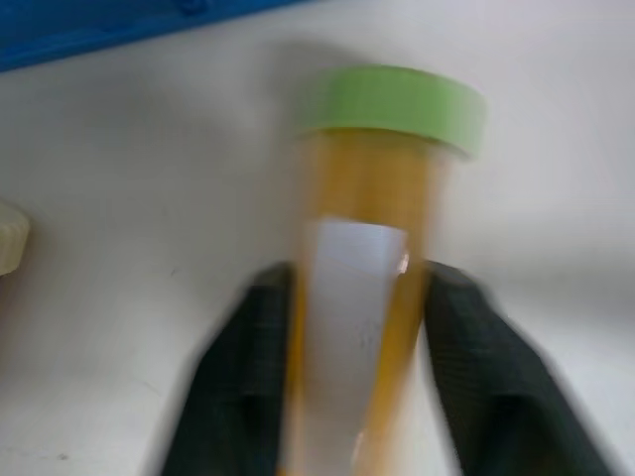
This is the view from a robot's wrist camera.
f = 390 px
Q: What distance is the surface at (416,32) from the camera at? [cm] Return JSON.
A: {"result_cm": 10.0}
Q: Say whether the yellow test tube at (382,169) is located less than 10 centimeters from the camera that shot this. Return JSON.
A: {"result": true}
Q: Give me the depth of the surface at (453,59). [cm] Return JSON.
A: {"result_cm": 10.0}
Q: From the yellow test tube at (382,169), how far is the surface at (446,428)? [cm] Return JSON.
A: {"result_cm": 5.6}
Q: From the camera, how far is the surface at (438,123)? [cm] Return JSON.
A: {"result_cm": 7.6}
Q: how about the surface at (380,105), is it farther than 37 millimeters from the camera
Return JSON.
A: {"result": true}
